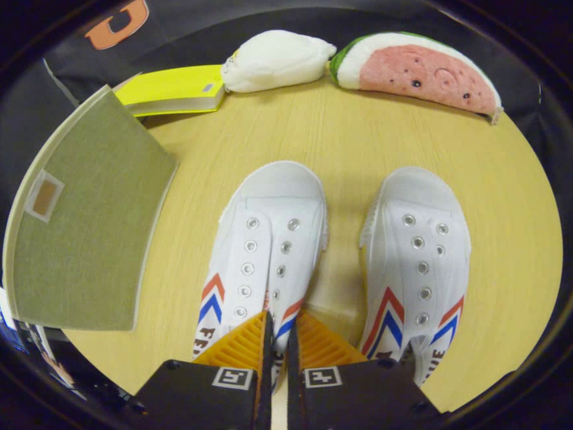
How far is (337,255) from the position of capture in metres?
0.162

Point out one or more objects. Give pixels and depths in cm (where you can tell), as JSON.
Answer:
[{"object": "pale wood tabletop", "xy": [341, 135], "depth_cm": 22.6}, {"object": "watermelon-slice plush", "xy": [419, 73]}]

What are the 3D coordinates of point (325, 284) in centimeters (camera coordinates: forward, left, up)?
(15.3, -3.1, -6.1)

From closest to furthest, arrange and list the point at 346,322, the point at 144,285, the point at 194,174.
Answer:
the point at 346,322
the point at 144,285
the point at 194,174

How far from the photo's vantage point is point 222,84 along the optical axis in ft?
0.893

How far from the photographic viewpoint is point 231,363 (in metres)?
0.073

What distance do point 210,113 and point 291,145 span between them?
178 mm

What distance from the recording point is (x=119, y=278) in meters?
0.162

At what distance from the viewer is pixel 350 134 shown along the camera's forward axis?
0.225 meters

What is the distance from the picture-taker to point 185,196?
223mm

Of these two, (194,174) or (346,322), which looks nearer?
(346,322)

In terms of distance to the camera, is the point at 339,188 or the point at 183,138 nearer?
the point at 339,188

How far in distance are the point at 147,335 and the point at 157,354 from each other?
0.095ft

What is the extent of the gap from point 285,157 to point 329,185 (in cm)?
6.3

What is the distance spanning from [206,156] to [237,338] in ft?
0.777

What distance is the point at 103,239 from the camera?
5.82 inches

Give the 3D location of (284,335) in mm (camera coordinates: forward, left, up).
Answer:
(111, 1, -86)

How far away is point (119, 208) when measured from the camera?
0.168 m
